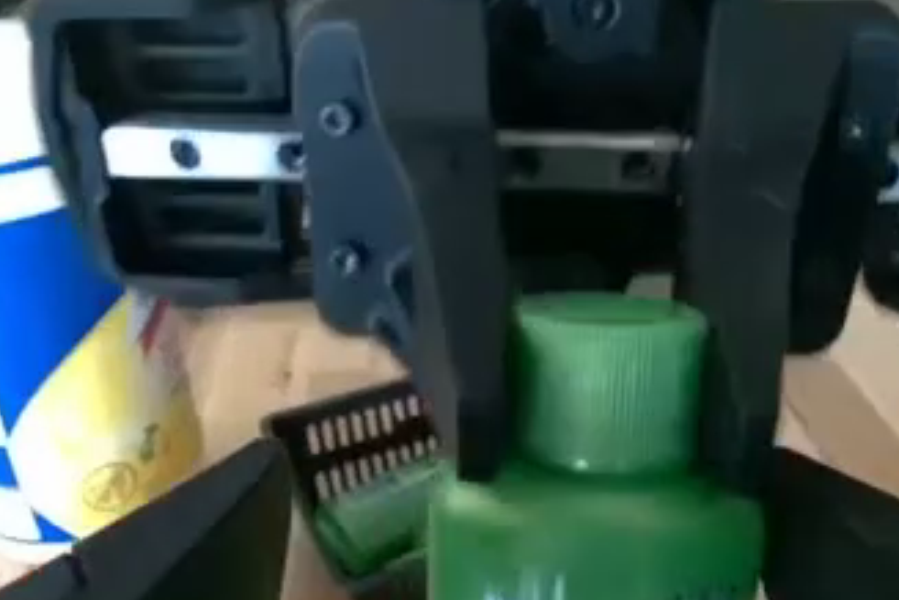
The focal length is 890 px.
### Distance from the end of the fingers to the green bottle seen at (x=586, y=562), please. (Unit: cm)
2.3 centimetres away.

